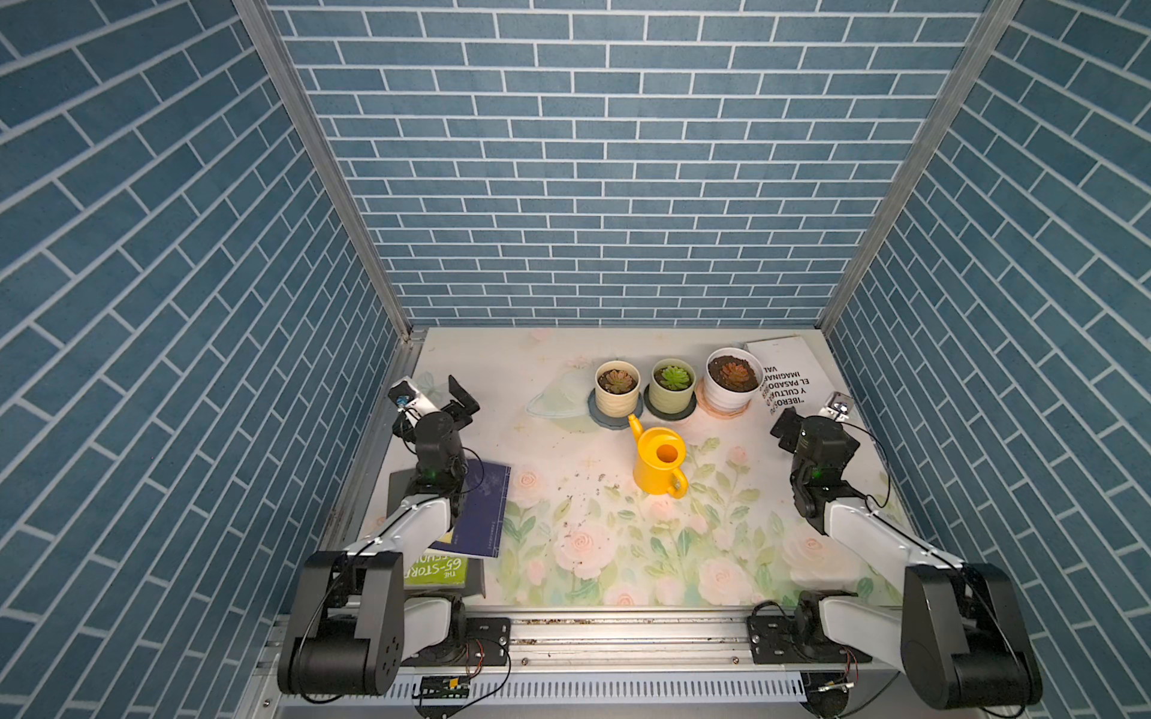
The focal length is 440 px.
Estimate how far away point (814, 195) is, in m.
0.976
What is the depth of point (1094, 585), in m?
0.595
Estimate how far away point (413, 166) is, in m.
0.923
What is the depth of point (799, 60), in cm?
77.8
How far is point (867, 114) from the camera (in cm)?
85.1
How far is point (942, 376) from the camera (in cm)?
85.7
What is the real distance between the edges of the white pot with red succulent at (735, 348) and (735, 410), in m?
0.150
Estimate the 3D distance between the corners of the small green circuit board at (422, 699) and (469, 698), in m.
0.076
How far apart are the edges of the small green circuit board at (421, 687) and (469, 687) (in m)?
0.079
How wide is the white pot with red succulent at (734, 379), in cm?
15.9
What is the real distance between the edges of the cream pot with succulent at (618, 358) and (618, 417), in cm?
13.9
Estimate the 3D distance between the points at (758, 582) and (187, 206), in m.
1.085
